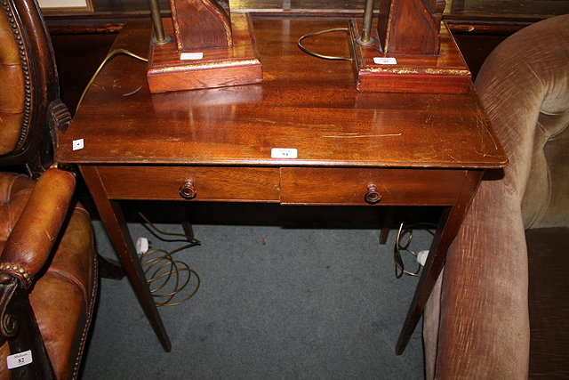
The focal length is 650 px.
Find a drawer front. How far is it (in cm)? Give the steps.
Pixel: (370, 187)
Edge pixels: (281, 185), (460, 185)
Size in pixels = 460 - 281 = 179 px
True size: about 32.1 cm
Distance = focal length * true size / size in pixels = 650 * 32.1 / 179 = 116.6 cm
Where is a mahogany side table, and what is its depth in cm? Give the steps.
Pixel: (276, 143)
Edge pixels: (60, 136), (504, 154)
Size in pixels = sqrt((504 - 60)^2 + (154 - 136)^2) = 444 px
True size: about 80.1 cm
Distance = focal length * true size / size in pixels = 650 * 80.1 / 444 = 117.3 cm
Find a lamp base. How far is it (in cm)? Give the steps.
Pixel: (408, 67)
Edge pixels: (352, 60), (470, 75)
Size in pixels = sqrt((470 - 352)^2 + (75 - 60)^2) = 119 px
True size: about 22.4 cm
Distance = focal length * true size / size in pixels = 650 * 22.4 / 119 = 122.4 cm
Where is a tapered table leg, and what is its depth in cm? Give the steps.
Pixel: (124, 249)
Edge pixels: (87, 165), (169, 351)
Size in pixels = sqrt((169 - 87)^2 + (351 - 165)^2) = 203 px
True size: about 40.0 cm
Distance = focal length * true size / size in pixels = 650 * 40.0 / 203 = 128.1 cm
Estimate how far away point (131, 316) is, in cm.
168.2
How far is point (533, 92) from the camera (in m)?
1.261
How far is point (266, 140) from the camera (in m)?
1.137
